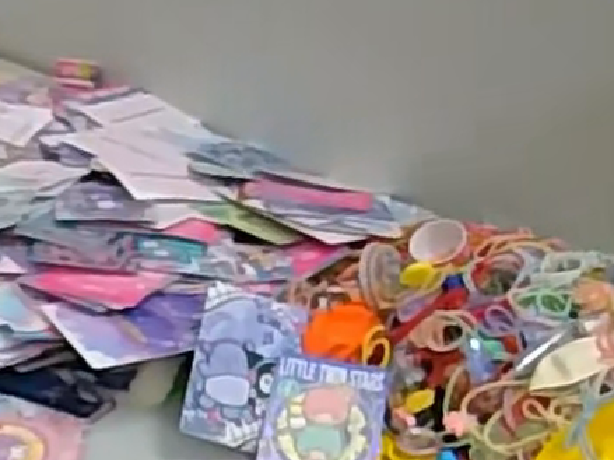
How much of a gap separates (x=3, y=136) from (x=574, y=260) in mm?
459

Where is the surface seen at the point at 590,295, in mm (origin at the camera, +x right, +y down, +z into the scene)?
(160, 37, 595)

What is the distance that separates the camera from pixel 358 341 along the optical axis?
24.39 inches

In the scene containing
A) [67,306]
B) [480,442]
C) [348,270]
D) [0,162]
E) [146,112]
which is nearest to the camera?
[480,442]

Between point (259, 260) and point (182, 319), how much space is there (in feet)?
0.322

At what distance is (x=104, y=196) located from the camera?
733 mm

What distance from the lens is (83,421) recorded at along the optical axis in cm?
58.4

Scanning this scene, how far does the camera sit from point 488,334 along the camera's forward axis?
60.2cm

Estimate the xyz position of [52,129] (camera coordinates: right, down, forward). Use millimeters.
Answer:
(-204, -81, 872)

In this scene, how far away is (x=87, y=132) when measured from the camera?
0.870 metres

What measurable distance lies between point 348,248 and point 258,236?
6.6 cm

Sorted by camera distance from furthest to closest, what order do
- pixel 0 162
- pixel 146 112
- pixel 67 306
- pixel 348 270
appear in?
pixel 146 112, pixel 0 162, pixel 348 270, pixel 67 306

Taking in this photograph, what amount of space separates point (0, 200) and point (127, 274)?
0.405 ft

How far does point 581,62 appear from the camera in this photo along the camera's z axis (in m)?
0.655

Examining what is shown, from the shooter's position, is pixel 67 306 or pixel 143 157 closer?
pixel 67 306

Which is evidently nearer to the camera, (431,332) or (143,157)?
(431,332)

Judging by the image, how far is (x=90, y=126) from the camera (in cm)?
88.8

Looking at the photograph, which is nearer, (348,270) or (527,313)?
(527,313)

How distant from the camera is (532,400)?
54.8cm

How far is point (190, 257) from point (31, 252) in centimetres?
9.6

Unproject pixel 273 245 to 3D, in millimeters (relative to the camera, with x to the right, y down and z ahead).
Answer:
(-22, 10, 711)

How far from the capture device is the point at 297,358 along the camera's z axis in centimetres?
59.5

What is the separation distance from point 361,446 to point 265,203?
0.230m
